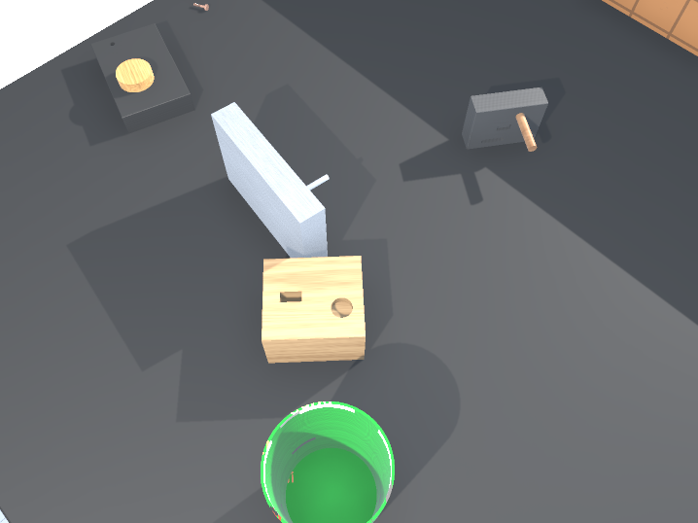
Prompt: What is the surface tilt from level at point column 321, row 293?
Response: 0°

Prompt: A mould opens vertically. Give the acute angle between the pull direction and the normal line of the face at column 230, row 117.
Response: 0°

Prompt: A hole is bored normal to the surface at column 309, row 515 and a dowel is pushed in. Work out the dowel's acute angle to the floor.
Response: 90°

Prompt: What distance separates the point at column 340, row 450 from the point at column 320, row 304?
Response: 12.1 centimeters

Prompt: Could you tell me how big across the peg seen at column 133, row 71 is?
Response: 3.8 centimeters

